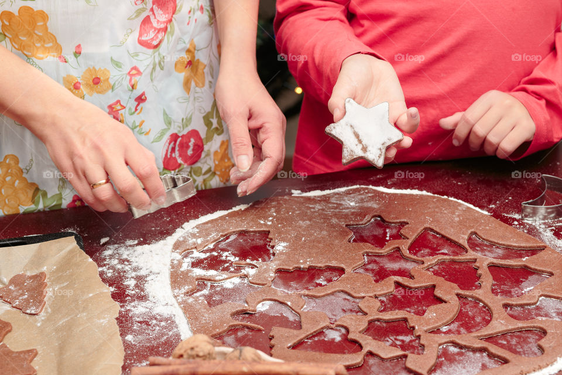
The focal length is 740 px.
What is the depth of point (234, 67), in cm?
80.4
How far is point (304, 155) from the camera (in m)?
0.937
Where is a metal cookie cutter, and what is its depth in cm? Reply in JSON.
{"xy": [172, 193], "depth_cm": 71.7}
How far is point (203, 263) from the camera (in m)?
0.705
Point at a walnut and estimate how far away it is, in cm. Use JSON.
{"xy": [195, 348], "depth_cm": 49.7}
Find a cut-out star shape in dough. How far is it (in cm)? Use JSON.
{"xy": [365, 133], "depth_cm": 70.3}
